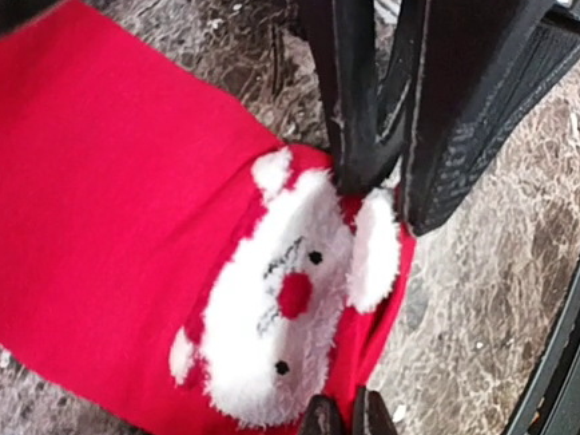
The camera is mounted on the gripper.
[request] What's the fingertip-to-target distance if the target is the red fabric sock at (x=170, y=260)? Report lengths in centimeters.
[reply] 5 cm
